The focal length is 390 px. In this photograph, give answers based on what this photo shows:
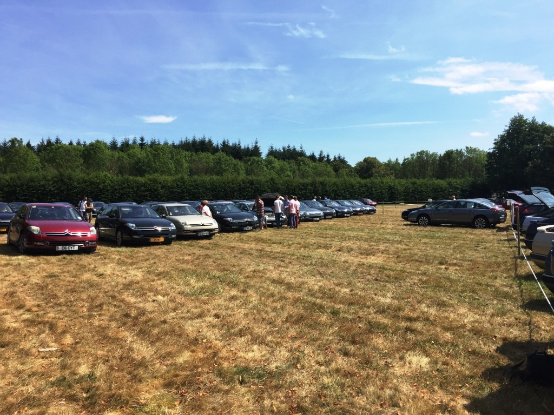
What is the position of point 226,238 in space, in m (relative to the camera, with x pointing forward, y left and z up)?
(16.03, 2.06, -1.28)

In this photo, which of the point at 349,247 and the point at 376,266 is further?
the point at 349,247

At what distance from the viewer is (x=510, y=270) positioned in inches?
353

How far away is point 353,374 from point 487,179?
74.6 metres

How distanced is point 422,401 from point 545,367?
49.0 inches

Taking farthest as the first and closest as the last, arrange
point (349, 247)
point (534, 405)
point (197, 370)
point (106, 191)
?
1. point (106, 191)
2. point (349, 247)
3. point (197, 370)
4. point (534, 405)

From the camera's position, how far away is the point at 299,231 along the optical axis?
19359mm

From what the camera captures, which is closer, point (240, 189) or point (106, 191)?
point (106, 191)

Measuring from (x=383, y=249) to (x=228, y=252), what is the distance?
497cm

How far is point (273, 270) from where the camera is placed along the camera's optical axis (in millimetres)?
8984

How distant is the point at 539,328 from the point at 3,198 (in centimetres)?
4164

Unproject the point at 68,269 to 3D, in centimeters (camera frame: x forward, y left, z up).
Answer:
(907, 486, -144)

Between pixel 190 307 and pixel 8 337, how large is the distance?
2.33 m

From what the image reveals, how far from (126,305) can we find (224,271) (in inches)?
118

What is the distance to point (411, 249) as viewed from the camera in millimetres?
12594

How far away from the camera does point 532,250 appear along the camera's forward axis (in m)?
6.88

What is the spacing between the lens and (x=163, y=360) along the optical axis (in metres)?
4.18

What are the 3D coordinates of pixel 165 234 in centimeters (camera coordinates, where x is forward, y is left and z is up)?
(1351, 388, -93)

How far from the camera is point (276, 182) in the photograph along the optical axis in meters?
51.7

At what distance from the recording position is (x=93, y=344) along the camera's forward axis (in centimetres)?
459

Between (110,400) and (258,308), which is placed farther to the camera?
(258,308)

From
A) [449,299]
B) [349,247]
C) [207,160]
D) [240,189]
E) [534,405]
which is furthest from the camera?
[207,160]

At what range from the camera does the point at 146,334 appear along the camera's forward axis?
16.1 feet
